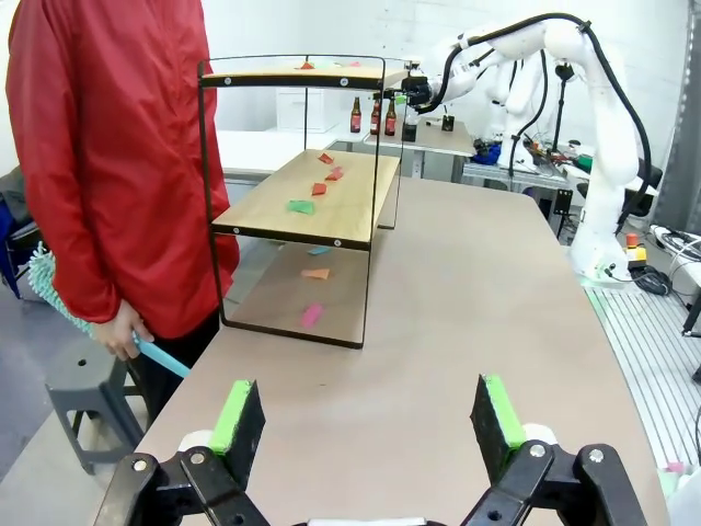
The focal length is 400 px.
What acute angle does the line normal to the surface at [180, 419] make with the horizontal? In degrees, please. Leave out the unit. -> 90
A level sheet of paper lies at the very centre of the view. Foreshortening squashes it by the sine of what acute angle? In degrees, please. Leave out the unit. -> 30
